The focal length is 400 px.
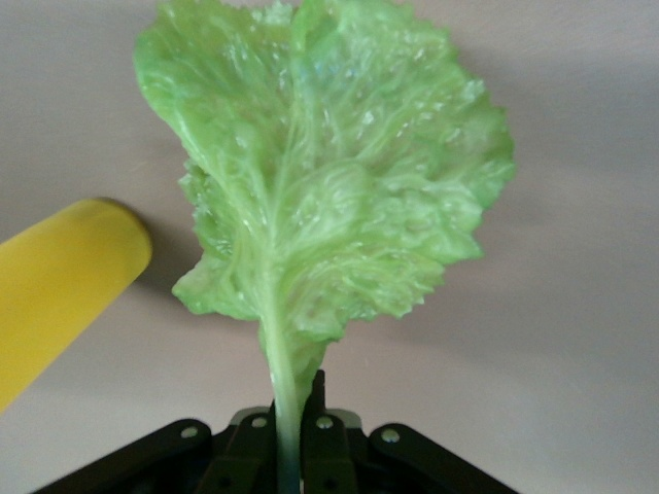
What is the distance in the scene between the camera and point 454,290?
0.20 meters

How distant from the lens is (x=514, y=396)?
9.18 inches

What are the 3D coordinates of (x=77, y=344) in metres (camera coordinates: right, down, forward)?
(-0.169, 0.064, 0.262)

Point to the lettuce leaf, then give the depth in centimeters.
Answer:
(330, 175), 11.8 centimeters

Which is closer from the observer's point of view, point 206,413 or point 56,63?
point 56,63

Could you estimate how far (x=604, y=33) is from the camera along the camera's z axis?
0.14 metres

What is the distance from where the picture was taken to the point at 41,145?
194 mm

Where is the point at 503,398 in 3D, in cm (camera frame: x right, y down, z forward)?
(10.2, 8.9, 23.5)

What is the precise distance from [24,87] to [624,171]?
0.871ft

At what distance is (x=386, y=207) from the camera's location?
0.12 metres

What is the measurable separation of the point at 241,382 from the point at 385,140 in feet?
0.65

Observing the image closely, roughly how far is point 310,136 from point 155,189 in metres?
0.11

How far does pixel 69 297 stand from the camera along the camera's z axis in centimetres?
15.7

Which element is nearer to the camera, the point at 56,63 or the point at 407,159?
the point at 407,159

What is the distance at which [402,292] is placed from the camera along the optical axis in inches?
5.18

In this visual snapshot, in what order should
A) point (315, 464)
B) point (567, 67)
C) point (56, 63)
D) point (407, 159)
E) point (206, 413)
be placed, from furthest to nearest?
point (206, 413) → point (56, 63) → point (567, 67) → point (407, 159) → point (315, 464)

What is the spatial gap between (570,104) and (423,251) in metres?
0.09

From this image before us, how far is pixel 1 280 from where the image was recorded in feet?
0.46
